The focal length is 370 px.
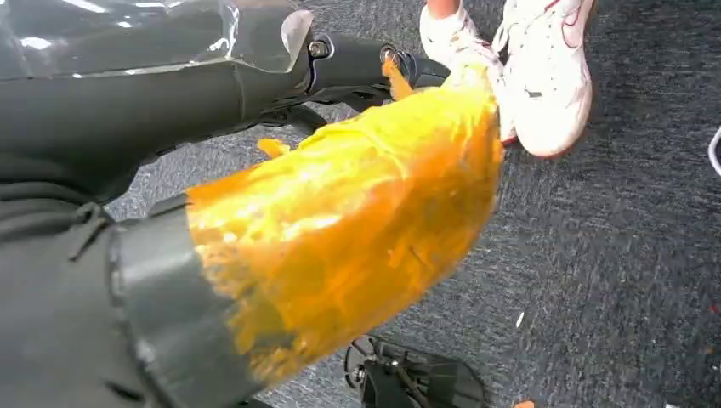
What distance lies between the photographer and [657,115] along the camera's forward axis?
0.555 meters

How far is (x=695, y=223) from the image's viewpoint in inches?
19.97

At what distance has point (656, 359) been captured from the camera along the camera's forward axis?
492 millimetres

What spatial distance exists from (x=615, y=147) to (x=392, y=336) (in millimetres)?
473

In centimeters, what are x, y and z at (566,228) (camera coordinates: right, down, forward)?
(32.2, 3.4, 57.2)

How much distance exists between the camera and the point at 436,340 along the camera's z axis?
616mm

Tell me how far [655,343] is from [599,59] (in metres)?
0.444

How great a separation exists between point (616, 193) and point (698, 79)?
205 mm

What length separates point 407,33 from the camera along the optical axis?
0.773m

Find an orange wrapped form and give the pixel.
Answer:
(341, 229)

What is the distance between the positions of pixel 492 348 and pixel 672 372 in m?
0.226

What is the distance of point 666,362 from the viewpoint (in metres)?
0.488

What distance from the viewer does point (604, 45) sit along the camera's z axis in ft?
1.996

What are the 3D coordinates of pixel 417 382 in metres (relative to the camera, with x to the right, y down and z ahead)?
(0.092, 0.283, 0.590)

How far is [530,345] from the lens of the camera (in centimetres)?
55.8
